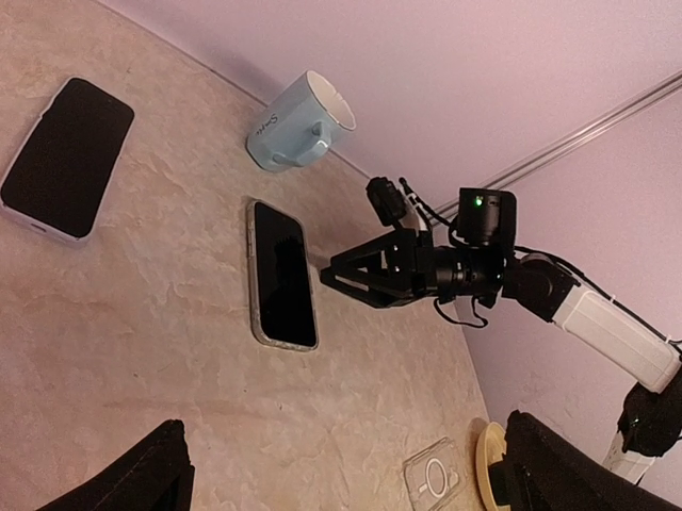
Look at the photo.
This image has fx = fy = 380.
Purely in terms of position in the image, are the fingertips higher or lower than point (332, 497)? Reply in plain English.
In the image, the fingertips appear higher than point (332, 497).
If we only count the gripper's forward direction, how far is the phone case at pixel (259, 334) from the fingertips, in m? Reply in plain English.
For the fingertips to be even with the phone case at pixel (259, 334), the arm must advance 0.181 m.
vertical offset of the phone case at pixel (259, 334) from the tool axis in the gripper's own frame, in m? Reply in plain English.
For the arm to point straight at the phone case at pixel (259, 334), its up/down shift in the gripper frame is 0.104 m down.
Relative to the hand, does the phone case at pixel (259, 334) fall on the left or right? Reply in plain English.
The phone case at pixel (259, 334) lies to the gripper's left.
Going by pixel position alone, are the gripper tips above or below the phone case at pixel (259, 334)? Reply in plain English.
In the frame, the gripper tips are below the phone case at pixel (259, 334).
